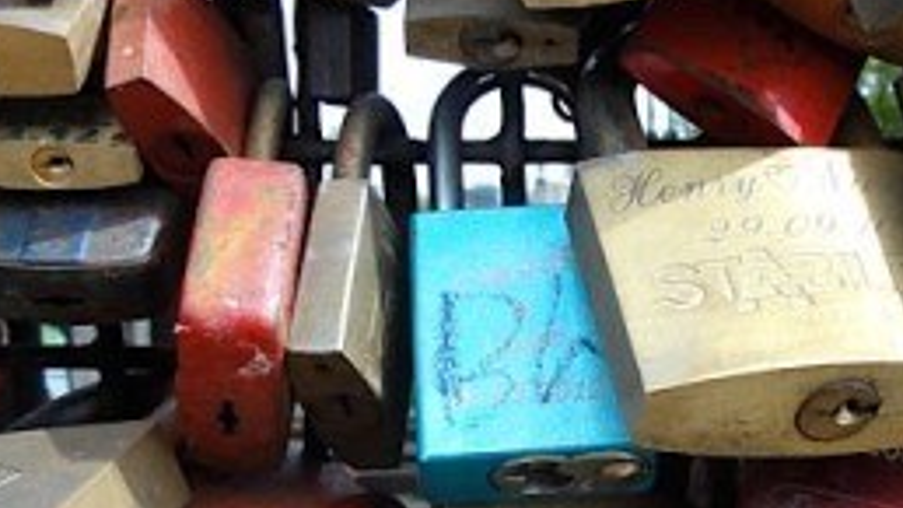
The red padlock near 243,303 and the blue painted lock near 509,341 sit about 4.2 centimeters from each other.
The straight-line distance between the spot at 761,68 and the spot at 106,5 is 10.6 centimeters.
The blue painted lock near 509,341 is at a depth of 55.4 centimeters.
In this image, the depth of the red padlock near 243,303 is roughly 55.0 centimeters.
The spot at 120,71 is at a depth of 56.2 centimeters.
